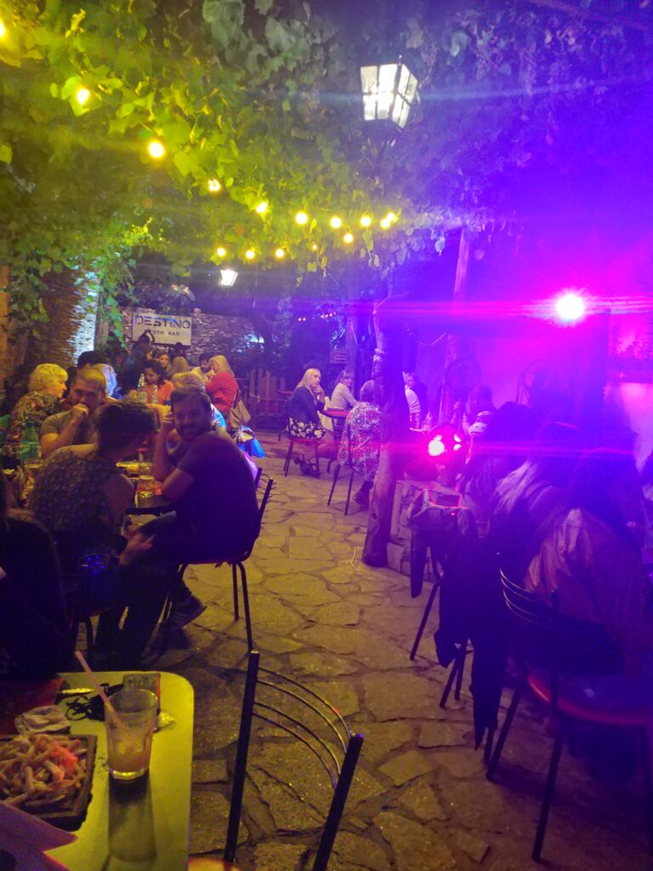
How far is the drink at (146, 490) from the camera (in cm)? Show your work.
Edges: (144, 476), (144, 501)
Real size ~ 11.6 cm
Size in the image = 501 - 476 = 25 px
Focal length ~ 650 px
Distance from the camera = focal length * real size / size in the image = 650 * 11.6 / 25 = 301.6 cm
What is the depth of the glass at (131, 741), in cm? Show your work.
Edges: (131, 689), (131, 781)
Real size ~ 15.3 cm
Size in the image = 781 - 689 = 92 px
Distance from the camera = focal length * real size / size in the image = 650 * 15.3 / 92 = 108.1 cm
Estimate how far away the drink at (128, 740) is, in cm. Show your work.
Edges: (131, 688), (131, 781)
Real size ~ 15.3 cm
Size in the image = 781 - 688 = 93 px
Distance from the camera = focal length * real size / size in the image = 650 * 15.3 / 93 = 106.9 cm
